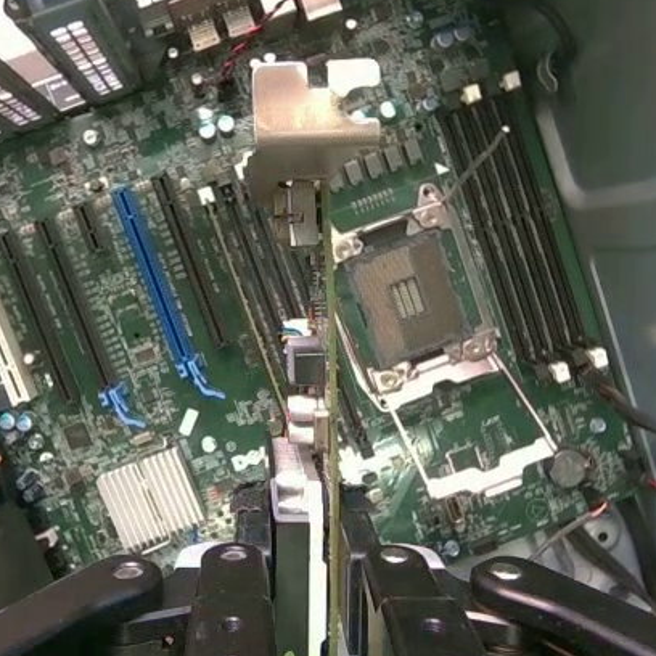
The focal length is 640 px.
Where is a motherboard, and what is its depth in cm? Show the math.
Position in the image: (113, 295)
Edges: (0, 433), (557, 201)
Size in pixels = sqrt((557 - 0)**2 + (433 - 201)**2) = 603 px
Real size ~ 30.5 cm
Depth = focal length * real size / size in pixels = 640 * 30.5 / 603 = 32.4 cm
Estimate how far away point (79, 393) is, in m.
0.32
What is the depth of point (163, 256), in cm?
31.5
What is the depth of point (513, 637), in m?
0.10
